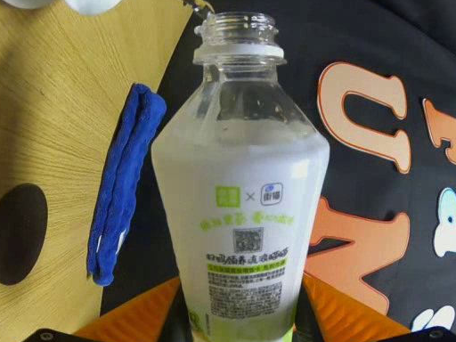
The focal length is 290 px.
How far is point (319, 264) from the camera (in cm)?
54.8
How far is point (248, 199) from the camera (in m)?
0.076
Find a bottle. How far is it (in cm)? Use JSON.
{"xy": [241, 150], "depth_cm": 7.4}
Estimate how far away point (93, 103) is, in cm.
28.0
